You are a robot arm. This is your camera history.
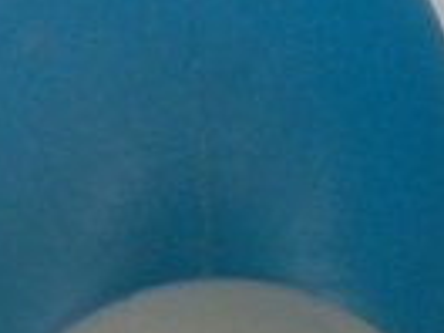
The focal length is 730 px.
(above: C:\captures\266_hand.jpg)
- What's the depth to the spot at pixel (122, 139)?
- It's 0.071 meters away.
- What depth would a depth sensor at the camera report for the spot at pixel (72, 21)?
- The depth is 0.075 meters.
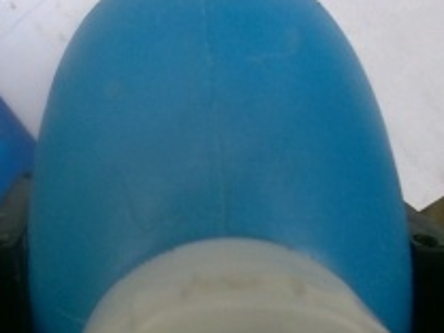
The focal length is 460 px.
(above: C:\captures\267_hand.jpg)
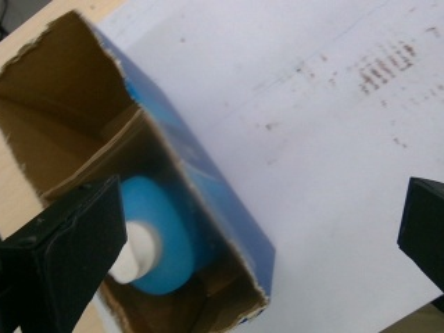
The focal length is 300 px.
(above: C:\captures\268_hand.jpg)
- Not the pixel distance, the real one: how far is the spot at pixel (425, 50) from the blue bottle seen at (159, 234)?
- Roughly 0.352 meters in a straight line.
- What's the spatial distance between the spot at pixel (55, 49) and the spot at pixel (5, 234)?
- Around 0.309 meters, point to point.
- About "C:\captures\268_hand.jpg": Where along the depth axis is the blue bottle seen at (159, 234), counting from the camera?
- Somewhere near 0.181 meters.
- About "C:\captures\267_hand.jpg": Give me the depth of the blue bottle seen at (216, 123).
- That's 0.073 meters.
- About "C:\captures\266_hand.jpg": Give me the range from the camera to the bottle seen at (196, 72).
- I'd say 0.074 meters.
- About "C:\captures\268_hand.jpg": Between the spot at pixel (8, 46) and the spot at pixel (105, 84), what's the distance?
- Best guess: 0.230 meters.
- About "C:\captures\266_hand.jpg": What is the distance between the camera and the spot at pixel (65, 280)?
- 0.067 meters from the camera.
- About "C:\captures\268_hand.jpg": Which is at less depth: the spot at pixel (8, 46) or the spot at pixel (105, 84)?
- The spot at pixel (105, 84), I think.
